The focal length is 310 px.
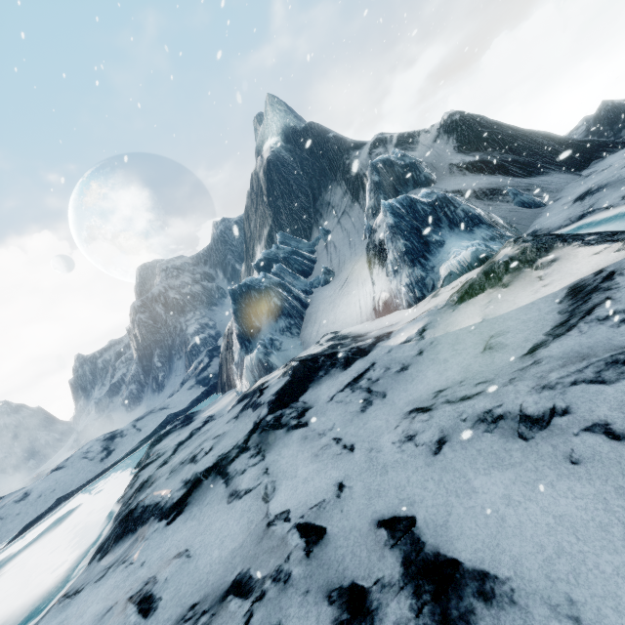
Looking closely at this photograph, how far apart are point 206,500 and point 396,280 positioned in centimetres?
1397

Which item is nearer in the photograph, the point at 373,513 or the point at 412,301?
the point at 373,513

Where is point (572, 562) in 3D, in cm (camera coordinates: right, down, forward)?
(239, 229, 287)

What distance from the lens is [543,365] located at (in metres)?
5.30

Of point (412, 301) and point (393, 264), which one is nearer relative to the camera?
point (412, 301)

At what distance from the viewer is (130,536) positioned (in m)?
9.35

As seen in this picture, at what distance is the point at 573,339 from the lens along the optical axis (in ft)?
17.8

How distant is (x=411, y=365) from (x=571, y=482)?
217 inches

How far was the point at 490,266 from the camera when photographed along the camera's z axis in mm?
10867

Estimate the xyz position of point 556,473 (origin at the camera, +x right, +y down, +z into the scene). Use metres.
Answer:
(2.89, 1.91, 3.71)

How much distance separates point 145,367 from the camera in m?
63.3

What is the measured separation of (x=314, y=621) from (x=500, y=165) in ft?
93.1

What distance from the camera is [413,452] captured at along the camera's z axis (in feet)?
17.7

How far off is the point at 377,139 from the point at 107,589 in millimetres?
40049

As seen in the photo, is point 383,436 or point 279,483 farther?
point 279,483

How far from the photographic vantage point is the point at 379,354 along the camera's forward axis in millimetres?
10891

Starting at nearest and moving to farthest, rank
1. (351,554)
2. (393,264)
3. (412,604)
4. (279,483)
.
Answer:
(412,604), (351,554), (279,483), (393,264)

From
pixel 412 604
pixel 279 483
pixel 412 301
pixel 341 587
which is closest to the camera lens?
pixel 412 604

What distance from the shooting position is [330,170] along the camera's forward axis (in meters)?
40.1

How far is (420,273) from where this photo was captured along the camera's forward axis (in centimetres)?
1648

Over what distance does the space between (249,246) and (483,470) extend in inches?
1706

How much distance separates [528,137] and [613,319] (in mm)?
27189

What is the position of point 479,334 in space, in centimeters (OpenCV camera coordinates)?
(443, 58, 827)
